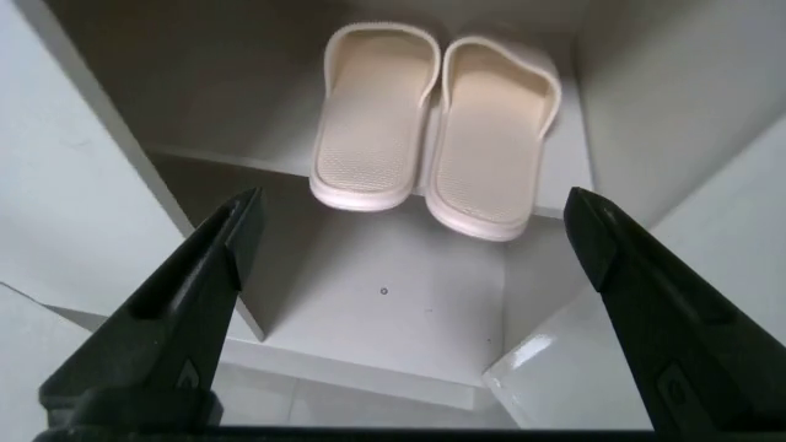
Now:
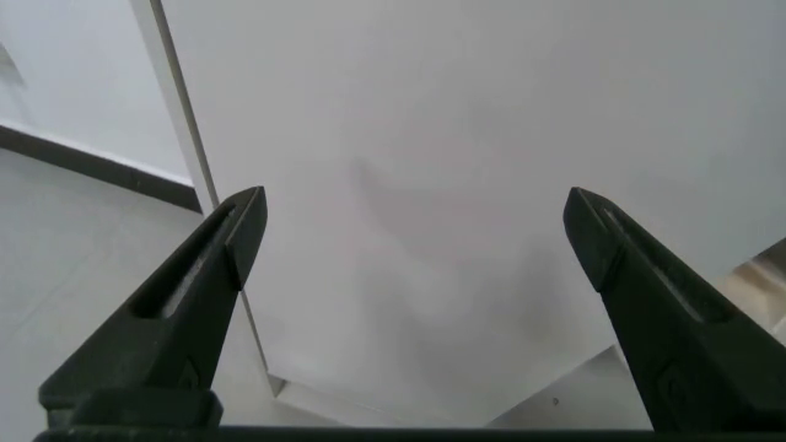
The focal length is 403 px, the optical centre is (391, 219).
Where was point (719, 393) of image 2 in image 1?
on the gripper
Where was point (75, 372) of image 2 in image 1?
on the gripper
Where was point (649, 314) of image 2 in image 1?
on the gripper
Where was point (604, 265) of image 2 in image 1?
on the gripper
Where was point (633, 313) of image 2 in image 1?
on the gripper
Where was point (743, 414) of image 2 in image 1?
on the gripper
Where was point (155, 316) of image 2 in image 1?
on the gripper
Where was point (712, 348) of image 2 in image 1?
on the gripper
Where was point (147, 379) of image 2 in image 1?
on the gripper
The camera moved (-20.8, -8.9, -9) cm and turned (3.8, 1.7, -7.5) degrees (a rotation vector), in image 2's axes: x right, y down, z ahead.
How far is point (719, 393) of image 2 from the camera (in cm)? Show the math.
In image 1: it moves with the camera, so can't triangulate
Estimated depth ~ 6.6 cm
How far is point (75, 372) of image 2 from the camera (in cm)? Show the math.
In image 1: it moves with the camera, so can't triangulate
Estimated depth ~ 6.2 cm
